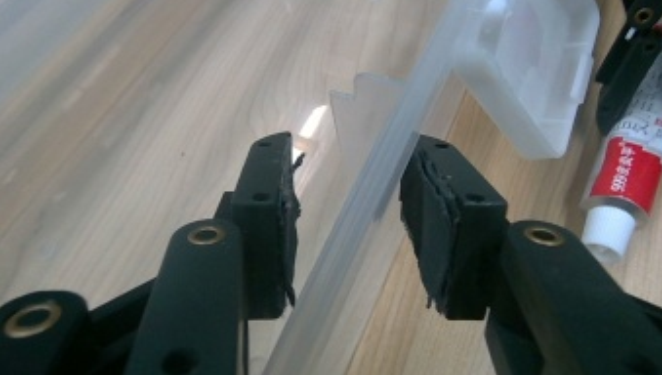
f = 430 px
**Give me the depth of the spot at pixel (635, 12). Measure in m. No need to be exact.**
~0.16 metres

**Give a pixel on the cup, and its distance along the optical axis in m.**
not in the image

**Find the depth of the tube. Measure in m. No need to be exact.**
~0.16 metres

